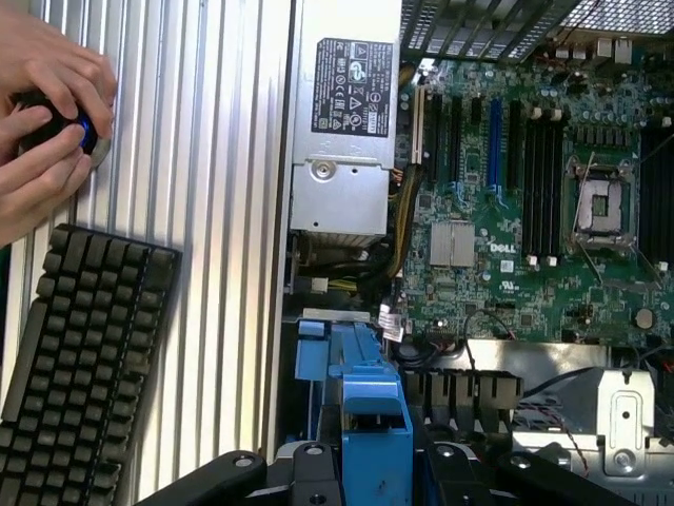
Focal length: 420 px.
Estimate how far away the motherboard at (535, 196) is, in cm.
42.9
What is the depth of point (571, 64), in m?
0.42
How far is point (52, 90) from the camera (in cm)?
36.1
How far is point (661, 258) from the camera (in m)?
0.42
